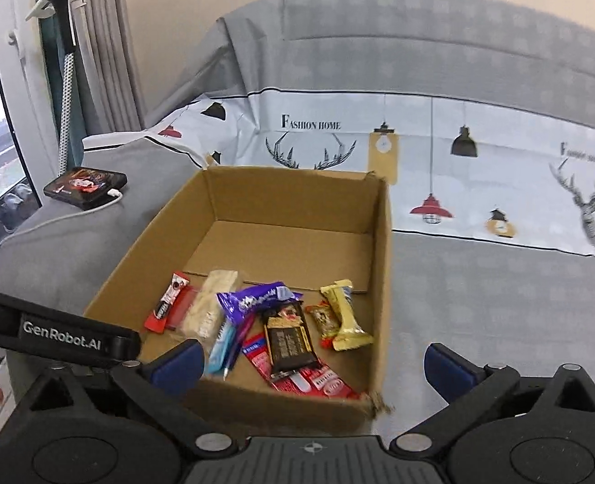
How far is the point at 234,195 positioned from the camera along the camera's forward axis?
0.535 metres

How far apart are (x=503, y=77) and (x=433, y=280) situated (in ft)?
1.541

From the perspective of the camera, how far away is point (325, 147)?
0.689 m

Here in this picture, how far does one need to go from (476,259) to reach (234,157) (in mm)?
504

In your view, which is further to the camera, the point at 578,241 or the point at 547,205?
the point at 547,205

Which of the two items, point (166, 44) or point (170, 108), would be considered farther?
point (166, 44)

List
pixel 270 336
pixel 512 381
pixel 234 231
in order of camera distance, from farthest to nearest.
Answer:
1. pixel 234 231
2. pixel 270 336
3. pixel 512 381

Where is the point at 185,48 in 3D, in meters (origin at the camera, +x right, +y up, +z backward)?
(-0.346, 0.591, -0.875)

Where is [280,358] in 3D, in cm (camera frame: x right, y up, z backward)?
(-1.7, -11.4, -32.1)

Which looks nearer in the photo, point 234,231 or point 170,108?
point 234,231

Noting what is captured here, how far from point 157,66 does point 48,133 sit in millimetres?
426

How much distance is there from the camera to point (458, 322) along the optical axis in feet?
1.319

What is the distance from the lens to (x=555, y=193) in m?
0.547

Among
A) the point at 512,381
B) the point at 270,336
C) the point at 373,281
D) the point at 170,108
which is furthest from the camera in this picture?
the point at 170,108

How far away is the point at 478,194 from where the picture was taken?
0.595 metres

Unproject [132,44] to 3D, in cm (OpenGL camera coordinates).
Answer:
(-55.3, 66.5, -89.9)

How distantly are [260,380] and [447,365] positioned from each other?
264 mm

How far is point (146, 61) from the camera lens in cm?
93.0

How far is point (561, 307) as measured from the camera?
1.284 feet

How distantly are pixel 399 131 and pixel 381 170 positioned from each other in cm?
9.1

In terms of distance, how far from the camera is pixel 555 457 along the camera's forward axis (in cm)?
3.9

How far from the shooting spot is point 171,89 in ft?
2.406

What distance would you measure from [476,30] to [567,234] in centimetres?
45.9
